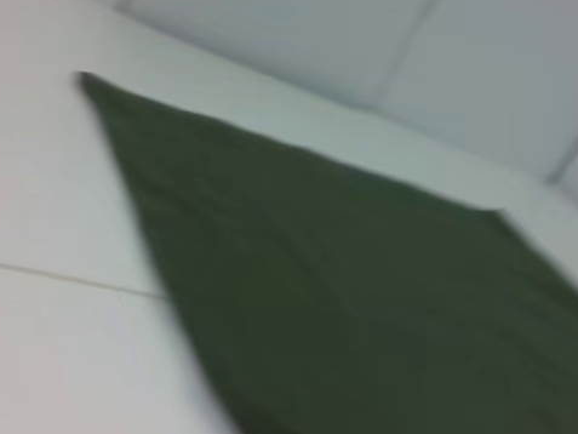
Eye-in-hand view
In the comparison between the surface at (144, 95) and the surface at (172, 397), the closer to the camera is the surface at (172, 397).
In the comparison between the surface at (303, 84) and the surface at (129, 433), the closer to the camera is the surface at (129, 433).
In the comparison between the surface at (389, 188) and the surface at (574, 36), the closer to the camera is the surface at (389, 188).
